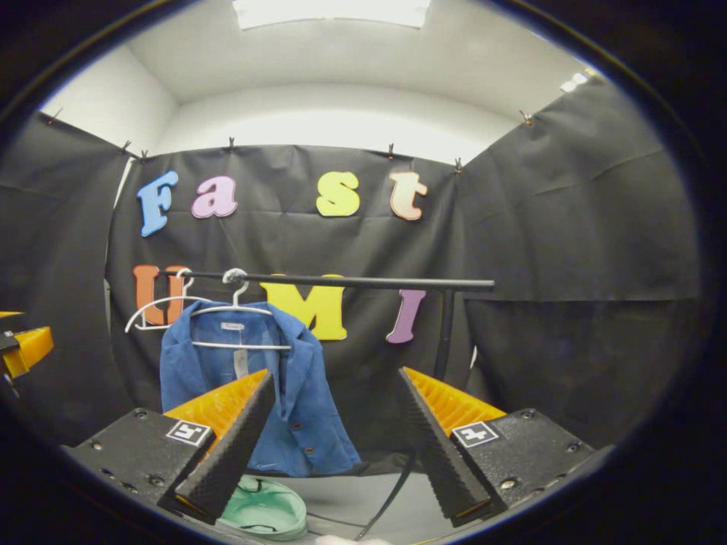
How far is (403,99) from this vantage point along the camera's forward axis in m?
1.294

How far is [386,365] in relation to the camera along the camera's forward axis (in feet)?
3.441

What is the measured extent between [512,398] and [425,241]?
0.906 metres

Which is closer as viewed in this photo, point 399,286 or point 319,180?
point 399,286

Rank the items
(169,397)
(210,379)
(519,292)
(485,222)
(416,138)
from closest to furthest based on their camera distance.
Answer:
(169,397)
(210,379)
(519,292)
(485,222)
(416,138)

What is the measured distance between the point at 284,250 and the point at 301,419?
2.435 feet

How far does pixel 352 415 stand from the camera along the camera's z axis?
100.1 centimetres

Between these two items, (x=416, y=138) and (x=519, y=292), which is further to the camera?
(x=416, y=138)

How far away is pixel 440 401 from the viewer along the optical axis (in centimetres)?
11.2

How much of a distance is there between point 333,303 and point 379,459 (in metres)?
1.092

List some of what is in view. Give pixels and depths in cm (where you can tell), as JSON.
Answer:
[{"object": "jacket", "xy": [304, 409], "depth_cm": 46.8}, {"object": "hamper", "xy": [266, 507]}]

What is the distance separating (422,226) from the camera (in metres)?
1.123

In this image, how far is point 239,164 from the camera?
38.44 inches

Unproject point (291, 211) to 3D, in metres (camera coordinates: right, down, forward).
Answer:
(-0.314, -0.311, 1.019)

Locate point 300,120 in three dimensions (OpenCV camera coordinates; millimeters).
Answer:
(-353, -1063, 1181)

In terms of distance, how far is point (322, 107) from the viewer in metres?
1.217

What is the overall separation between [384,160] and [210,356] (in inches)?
48.28

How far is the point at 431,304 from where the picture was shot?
3.582 feet
